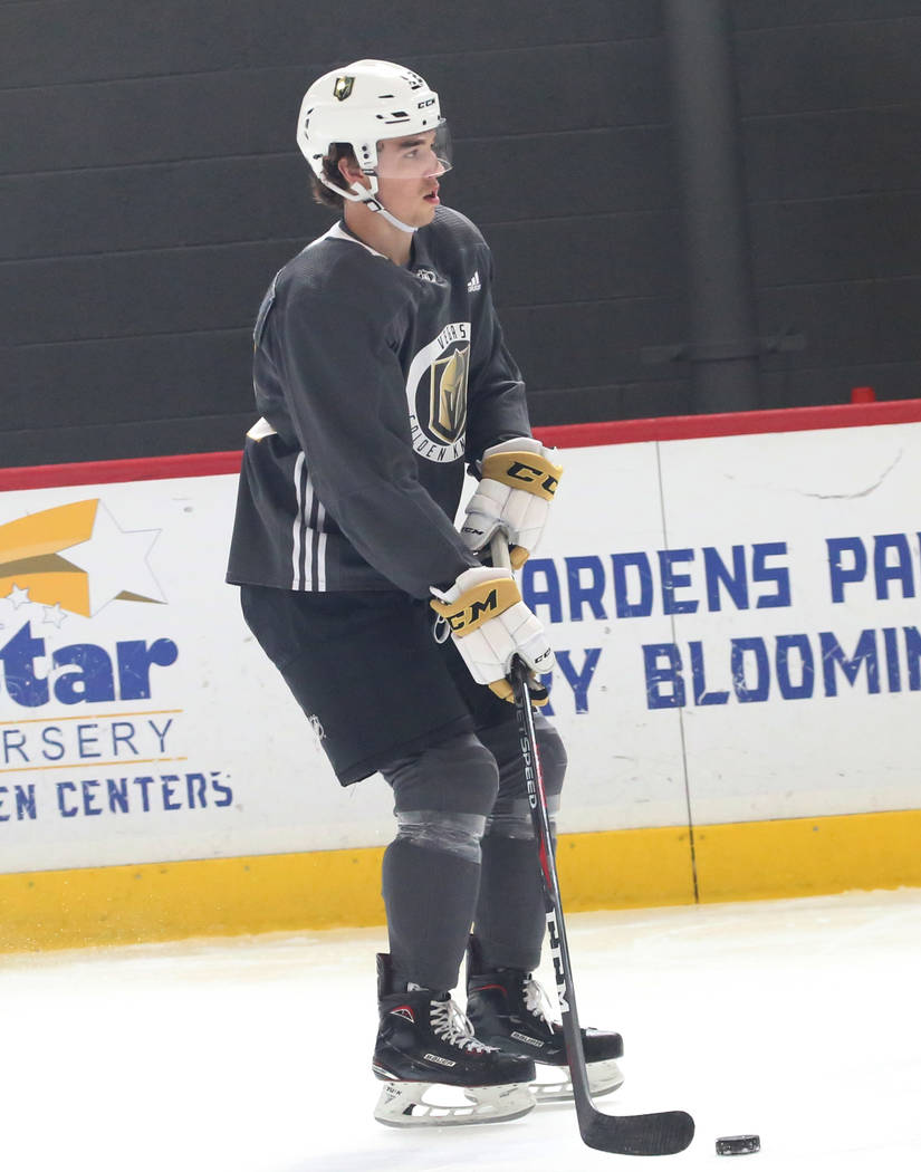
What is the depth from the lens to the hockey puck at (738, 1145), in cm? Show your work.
Edge pixels: (715, 1148), (761, 1144)
Real size across the view ~ 8.0 cm
Size in pixels = sqrt((761 - 715)**2 + (1148 - 1144)**2) = 46 px
Focal length ~ 10730 px
Depth = focal length * real size / size in pixels = 10730 * 8.0 / 46 = 1866.1 cm
